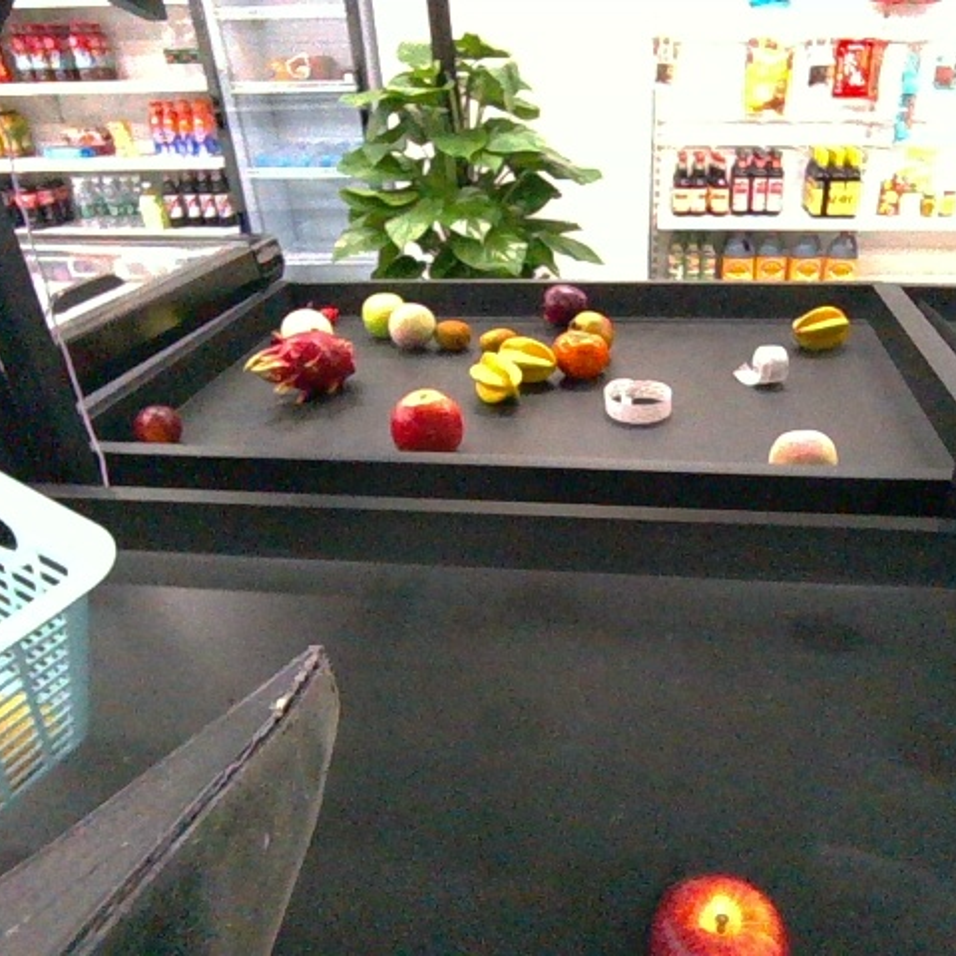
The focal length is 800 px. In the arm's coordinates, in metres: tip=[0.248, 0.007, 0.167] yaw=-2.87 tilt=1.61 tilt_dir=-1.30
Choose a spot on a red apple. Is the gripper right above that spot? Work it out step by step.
Red apple: pixel (717, 923)
Where the gripper would land: below the picture
Gap right in the picture ≈ 0.060 m
Gap up in the picture ≈ 0.197 m
Picture right, in the arm's axes = (cos(yaw), sin(yaw)) = (cos(-2.87), sin(-2.87)) = (-0.963, -0.268)
Picture up, in the arm's axes = (-sin(yaw), cos(yaw)) = (0.268, -0.963)
Move = gap right × picture right + gap up × picture up = 0.060 × (-0.963, -0.268) + 0.197 × (0.268, -0.963) = (-0.005, -0.206) m
New position = tip + move = (0.248, 0.007) + (-0.005, -0.206) = (0.243, -0.199) m
Distance to move = √((-0.005)² + (-0.206)²) = 0.206 m
Lined up (within 0.02 m)? 0.206 ≥ 0.02, so no
